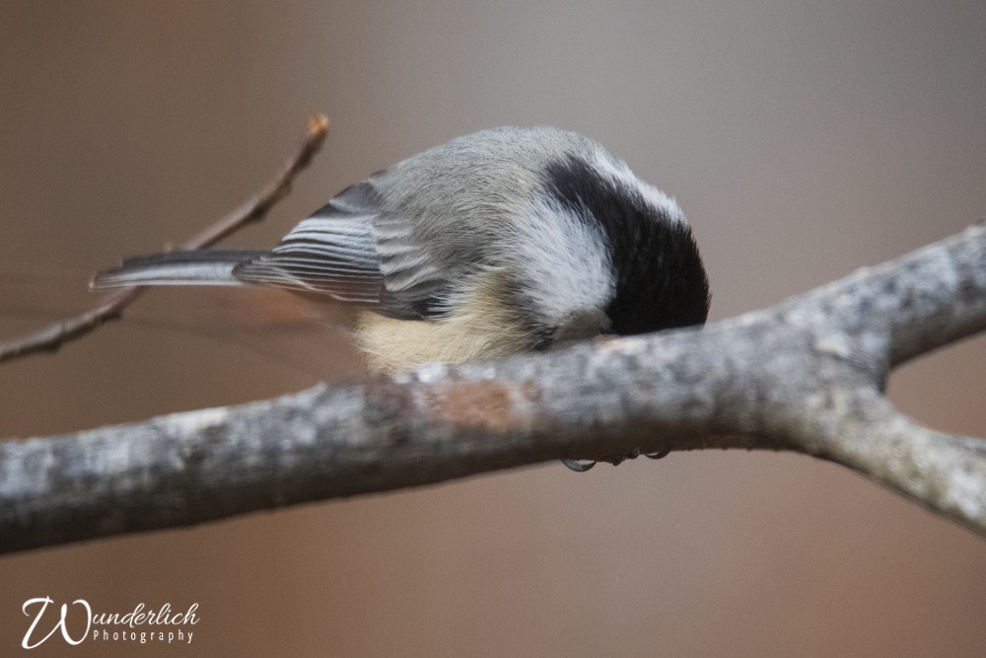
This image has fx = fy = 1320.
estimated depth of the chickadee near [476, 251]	23.4 cm
